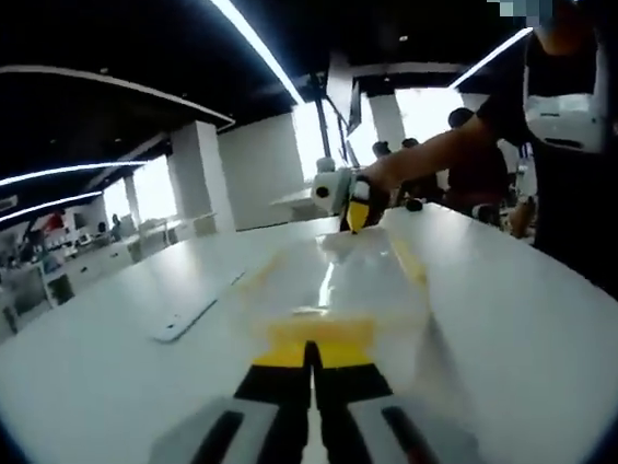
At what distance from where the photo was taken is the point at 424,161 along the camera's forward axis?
0.39m

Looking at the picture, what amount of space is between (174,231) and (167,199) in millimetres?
3301

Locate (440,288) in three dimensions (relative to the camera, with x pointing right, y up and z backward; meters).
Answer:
(0.172, -0.073, -0.260)

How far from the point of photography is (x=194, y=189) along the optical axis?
415.7cm

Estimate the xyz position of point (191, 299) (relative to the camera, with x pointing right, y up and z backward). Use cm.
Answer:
(-21.1, -12.1, -36.4)

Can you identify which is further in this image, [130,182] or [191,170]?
[130,182]

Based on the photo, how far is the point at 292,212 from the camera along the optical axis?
2576 millimetres

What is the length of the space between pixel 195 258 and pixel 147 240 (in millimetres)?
2038

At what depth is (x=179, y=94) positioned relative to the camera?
280.0cm

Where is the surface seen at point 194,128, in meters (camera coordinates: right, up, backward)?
(-2.298, 2.076, -3.872)

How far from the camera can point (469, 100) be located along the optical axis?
157.17 inches

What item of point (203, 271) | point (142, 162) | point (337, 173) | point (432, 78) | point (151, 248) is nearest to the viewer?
point (337, 173)

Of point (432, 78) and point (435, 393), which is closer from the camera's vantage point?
point (435, 393)

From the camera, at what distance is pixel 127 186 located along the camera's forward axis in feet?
17.45

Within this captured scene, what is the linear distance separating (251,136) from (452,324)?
563.4cm

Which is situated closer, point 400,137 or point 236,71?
point 236,71

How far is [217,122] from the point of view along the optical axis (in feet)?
14.81

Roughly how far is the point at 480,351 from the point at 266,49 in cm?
305.3

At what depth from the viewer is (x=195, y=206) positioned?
4237mm

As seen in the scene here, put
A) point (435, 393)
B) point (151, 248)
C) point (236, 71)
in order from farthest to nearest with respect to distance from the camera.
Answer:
point (236, 71), point (151, 248), point (435, 393)

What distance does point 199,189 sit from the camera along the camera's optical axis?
4.13 metres

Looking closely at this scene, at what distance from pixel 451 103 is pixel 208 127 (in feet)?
18.54

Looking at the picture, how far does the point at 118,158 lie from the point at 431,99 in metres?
7.70
